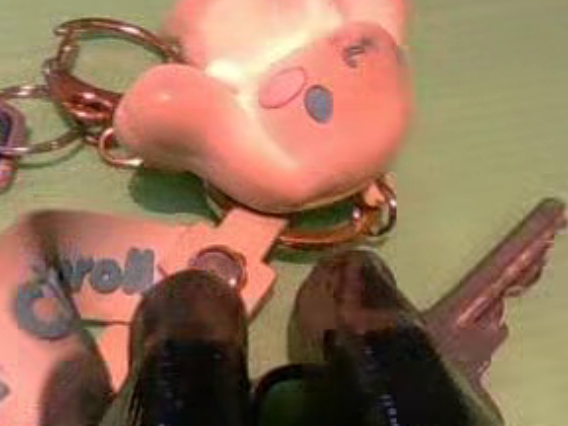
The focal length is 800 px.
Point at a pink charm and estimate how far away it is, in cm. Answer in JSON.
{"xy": [288, 109], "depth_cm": 11.6}
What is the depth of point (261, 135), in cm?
11.6
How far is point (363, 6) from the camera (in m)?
0.128
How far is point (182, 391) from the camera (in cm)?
7.2
